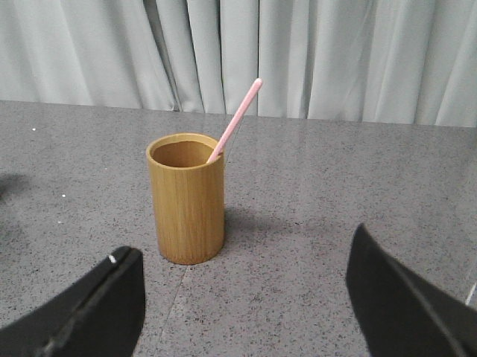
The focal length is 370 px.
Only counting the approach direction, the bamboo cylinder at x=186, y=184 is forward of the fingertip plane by 24 cm.
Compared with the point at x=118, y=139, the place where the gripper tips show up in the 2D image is lower.
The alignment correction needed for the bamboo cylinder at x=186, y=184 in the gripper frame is 5 cm to the left and 7 cm down.
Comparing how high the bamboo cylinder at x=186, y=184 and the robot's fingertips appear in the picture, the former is higher.
